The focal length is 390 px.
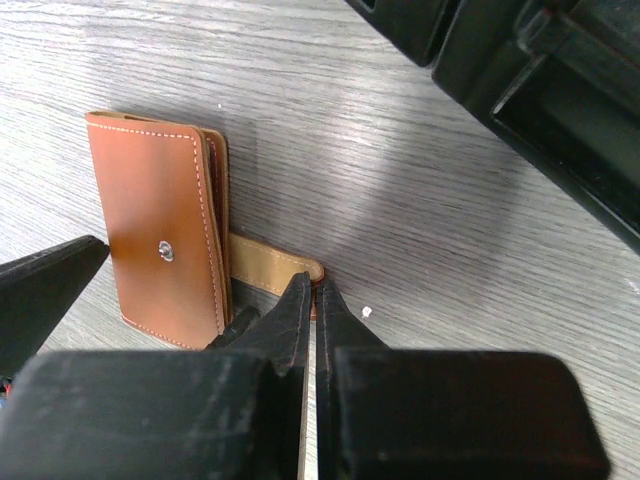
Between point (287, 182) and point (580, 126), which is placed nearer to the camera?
point (580, 126)

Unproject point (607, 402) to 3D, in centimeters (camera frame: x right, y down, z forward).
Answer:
(8.5, 4.9, 11.6)

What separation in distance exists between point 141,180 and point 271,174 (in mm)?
54

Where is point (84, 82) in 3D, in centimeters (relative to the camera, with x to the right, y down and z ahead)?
(-11.1, -7.4, 18.2)

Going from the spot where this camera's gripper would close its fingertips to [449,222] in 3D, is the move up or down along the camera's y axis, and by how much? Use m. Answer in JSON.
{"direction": "up", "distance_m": 0.023}

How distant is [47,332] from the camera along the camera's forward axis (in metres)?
0.176

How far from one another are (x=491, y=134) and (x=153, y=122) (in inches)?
4.48

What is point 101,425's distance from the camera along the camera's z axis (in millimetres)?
31

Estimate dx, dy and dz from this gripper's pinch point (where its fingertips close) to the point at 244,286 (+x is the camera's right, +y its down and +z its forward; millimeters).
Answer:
(-32, 3, 26)

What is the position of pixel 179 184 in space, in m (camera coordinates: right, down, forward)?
(-0.053, -0.020, 0.145)

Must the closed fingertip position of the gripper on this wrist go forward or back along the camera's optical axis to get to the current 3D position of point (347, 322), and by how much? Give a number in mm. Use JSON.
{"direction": "back", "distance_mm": 52}

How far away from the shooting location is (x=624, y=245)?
3.93 inches

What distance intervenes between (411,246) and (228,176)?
0.250ft

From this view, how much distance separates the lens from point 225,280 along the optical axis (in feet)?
0.538

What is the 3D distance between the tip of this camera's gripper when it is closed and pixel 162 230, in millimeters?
67

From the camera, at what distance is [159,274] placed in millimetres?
174

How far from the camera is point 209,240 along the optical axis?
0.491ft

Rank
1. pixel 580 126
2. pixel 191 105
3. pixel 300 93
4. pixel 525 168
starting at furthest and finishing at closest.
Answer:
pixel 191 105 > pixel 300 93 > pixel 525 168 > pixel 580 126

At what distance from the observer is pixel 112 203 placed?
0.172 meters

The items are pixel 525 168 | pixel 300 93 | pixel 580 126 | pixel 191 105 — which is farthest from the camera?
pixel 191 105

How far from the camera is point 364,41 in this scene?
0.374ft

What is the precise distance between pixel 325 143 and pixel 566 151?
0.252 ft

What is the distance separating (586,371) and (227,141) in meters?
0.144

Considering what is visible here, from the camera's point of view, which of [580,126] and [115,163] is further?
[115,163]

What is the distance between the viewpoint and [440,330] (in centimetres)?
13.5

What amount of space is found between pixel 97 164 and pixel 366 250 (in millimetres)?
122

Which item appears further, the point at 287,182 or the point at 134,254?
the point at 134,254
